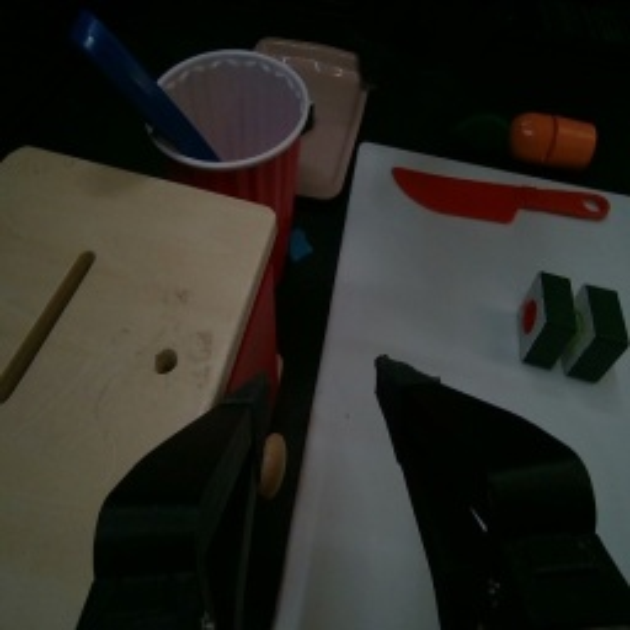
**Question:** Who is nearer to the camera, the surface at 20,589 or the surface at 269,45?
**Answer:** surface at 20,589

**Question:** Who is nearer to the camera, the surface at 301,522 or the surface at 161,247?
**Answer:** surface at 161,247

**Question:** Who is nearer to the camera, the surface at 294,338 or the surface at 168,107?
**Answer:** surface at 168,107

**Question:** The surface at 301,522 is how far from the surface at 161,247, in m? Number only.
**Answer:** 0.127

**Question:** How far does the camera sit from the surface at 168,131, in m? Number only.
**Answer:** 0.183

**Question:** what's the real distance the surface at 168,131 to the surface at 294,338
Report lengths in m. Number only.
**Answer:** 0.126

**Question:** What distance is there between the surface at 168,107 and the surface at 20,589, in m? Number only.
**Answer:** 0.150

